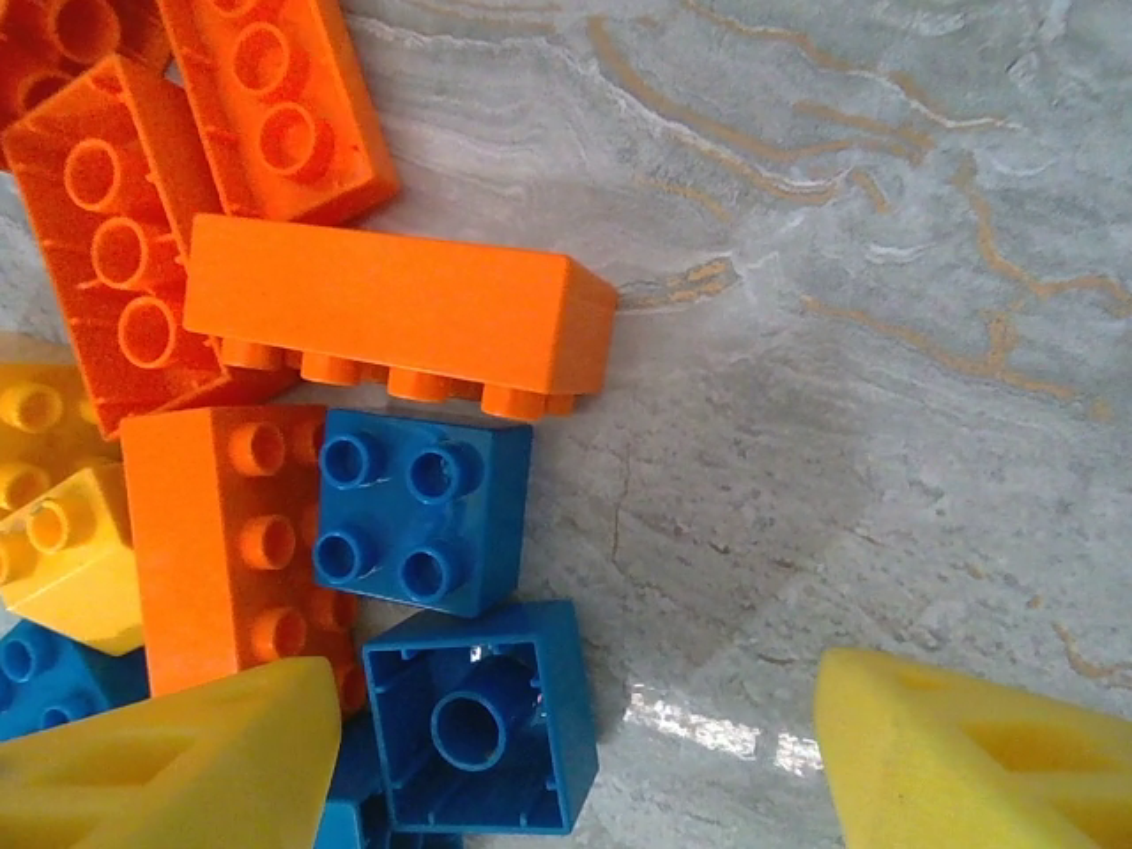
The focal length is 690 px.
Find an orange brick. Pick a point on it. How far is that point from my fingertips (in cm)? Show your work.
Where the fingertips would meet: at (576, 686), depth: about 9.3 cm
Orange brick: at (443, 319), depth: about 9.9 cm
Ahead = object depth - fingertip depth = 9.9 - 9.3 = 0.6 cm
Right of the fingertips: about -1.9 cm
Down from the fingertips: about -5.1 cm
Distance = sqrt(ahead^2 + right^2 + down^2) = sqrt(0.6^2 + (-1.9)^2 + (-5.1)^2) = 5.5 cm
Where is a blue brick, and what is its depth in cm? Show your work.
Location: (481, 703)
Edge pixels: (377, 734), (592, 714)
Size in pixels = sqrt((592 - 377)^2 + (734 - 714)^2) = 216 px
Physical size: about 3.7 cm
Distance from the camera = focal length * physical size / size in pixels = 690 * 3.7 / 216 = 11.8 cm
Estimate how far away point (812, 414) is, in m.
0.115
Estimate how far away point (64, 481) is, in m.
0.124
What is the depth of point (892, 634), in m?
0.113
